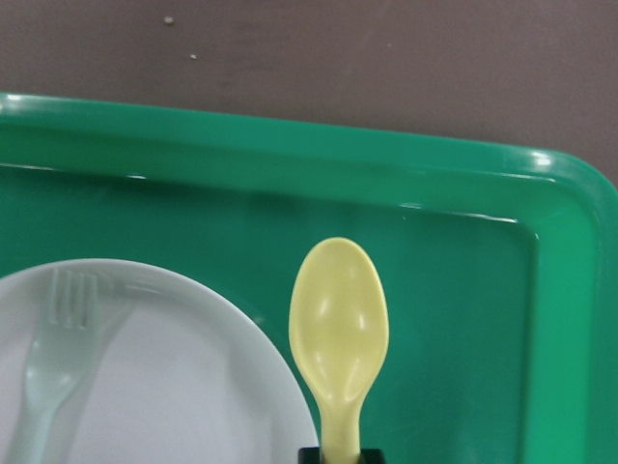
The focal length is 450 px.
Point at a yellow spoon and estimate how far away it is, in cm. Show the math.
Location: (338, 308)
Edges: (292, 350), (386, 350)
Size in the image = 386 - 292 = 94 px
Actual size ~ 3.3 cm
Depth = focal length * actual size / size in the image = 450 * 3.3 / 94 = 15.8 cm
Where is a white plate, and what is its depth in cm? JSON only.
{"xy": [191, 387], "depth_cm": 19.2}
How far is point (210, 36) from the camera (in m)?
0.223
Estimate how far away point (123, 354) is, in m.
0.193
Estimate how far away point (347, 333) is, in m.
0.154
